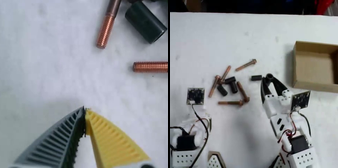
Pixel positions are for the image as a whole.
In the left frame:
From the viewpoint of this photo, the sleeve at x=145, y=22 is thirteen centimetres away.
From the camera's viewpoint, the closer of pixel x=54, y=144 and pixel x=23, y=88 is pixel x=54, y=144.
As far as I can tell, pixel x=146, y=20 is thirteen centimetres from the camera.
Looking through the camera, pixel x=60, y=129 is about ten centimetres away.
Relative to the camera, pixel x=125, y=9 sits at a depth of fourteen centimetres.
